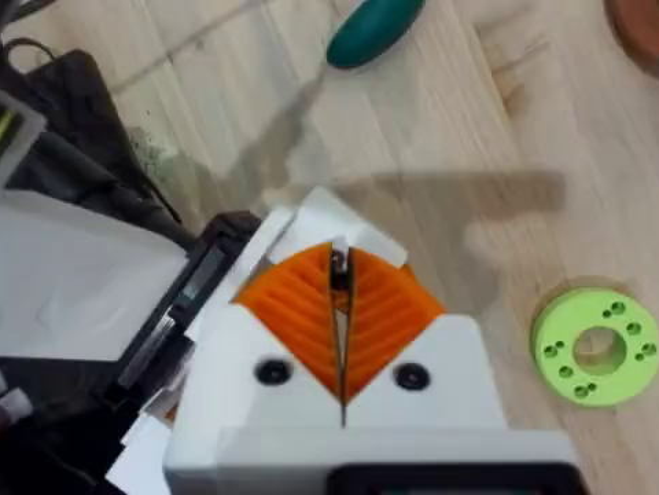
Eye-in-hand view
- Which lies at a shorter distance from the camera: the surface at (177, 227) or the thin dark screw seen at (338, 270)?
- the thin dark screw seen at (338, 270)
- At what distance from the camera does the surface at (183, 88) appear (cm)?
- about 41.0 cm
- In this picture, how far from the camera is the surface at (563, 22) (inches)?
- about 14.5 in
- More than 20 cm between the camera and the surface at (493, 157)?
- yes
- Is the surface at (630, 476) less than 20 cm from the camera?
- no
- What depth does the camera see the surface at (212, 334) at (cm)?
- about 12.9 cm
